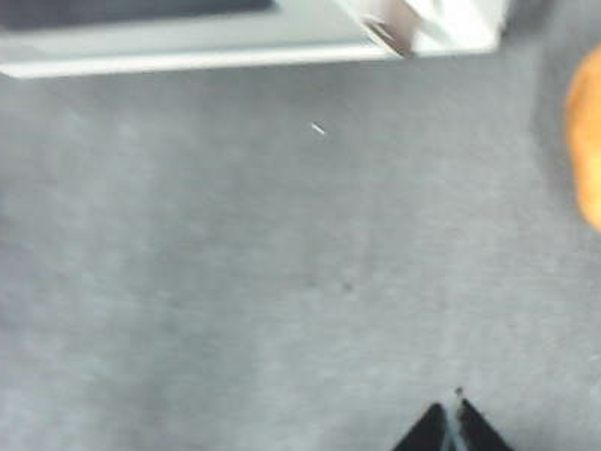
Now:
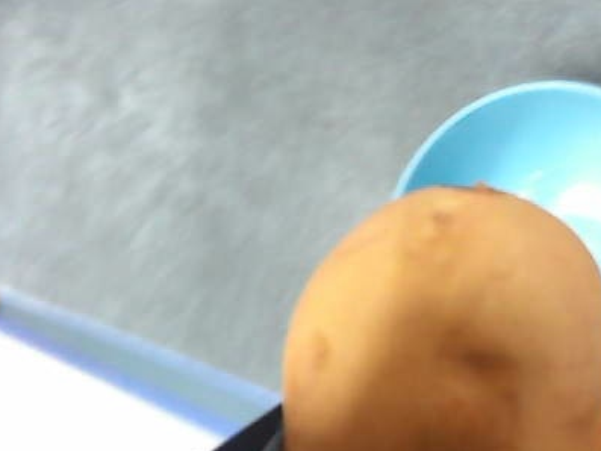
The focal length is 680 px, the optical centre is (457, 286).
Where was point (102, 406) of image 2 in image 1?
out of view
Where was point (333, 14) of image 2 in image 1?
[245, 389]
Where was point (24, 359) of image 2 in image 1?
out of view
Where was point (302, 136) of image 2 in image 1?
out of view
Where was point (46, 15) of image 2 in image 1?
out of view
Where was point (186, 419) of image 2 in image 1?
out of view
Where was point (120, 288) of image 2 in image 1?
out of view
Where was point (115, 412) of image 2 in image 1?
out of view
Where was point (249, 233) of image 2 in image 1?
out of view
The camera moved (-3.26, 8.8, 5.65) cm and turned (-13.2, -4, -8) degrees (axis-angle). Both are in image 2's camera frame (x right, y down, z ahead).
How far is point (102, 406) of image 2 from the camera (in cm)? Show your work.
Same point in image 1: out of view, so can't triangulate
Depth by eye ≈ 40.7 cm
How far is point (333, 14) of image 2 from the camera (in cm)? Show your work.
Same point in image 1: (245, 389)
Lens distortion: small
With the camera's turn undone = (245, 389) rotated by (13.2, 4, 8) degrees = (296, 205)
Parallax in y = 205 - 14 = 191 px
Pixels from centre = 205 - 286 = -81 px
Depth = (focal length · move down - pixels from centre · move ahead) / parallax = (680 · 8.8 - (-81) · 5.65) / 191 = (5984 - (-457.65)) / 191 = 6441.65 / 191 = 33.7 cm
